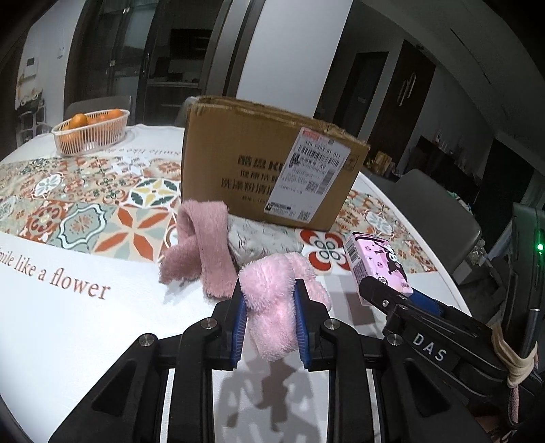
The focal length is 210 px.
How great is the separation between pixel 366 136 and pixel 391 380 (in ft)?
9.53

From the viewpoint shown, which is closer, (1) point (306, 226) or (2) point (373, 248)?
(2) point (373, 248)

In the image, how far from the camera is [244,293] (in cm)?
10.6

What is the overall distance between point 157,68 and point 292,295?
13.465 ft

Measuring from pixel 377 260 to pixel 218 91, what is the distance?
1.60 metres

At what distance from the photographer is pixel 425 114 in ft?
6.55

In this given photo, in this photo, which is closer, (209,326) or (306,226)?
(209,326)

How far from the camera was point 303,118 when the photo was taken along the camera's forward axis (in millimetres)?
338

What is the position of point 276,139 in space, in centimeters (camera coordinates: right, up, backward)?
(0.8, 10.6, -22.4)

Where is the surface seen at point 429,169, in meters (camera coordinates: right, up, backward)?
(2.447, 0.960, -2.421)

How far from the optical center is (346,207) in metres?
0.43

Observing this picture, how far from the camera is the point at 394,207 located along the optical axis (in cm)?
51.8

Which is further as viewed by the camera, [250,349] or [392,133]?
[392,133]

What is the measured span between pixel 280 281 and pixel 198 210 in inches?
5.05

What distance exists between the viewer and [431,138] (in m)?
2.23

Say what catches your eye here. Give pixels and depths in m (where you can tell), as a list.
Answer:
- tissue pack (378,262): 0.175 m
- grey patterned pouch (262,239)
- fluffy pink sock (273,303): 0.103 m
- cardboard box (269,174): 0.253 m
- table (85,324)
- dusty-pink towel (201,245): 0.189 m

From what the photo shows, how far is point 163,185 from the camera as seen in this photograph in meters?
0.32

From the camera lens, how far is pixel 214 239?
194mm
